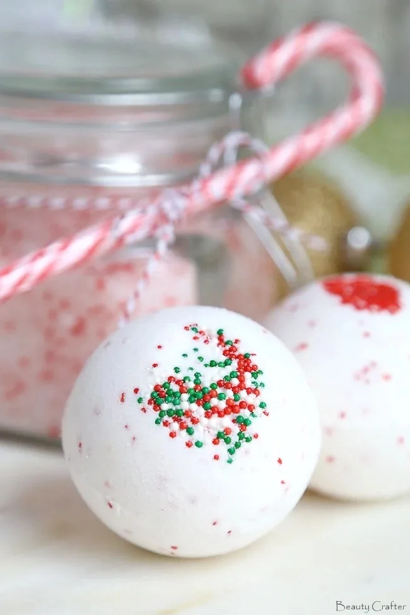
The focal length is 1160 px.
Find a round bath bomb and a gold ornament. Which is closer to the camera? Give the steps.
Round bath bomb: at (191, 431), depth ~ 28.4 cm
Gold ornament: at (316, 219), depth ~ 42.4 cm
Compare the depths: 28.4 < 42.4
Answer: round bath bomb
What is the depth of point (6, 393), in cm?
36.6
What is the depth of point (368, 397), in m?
0.32
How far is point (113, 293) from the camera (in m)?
0.35
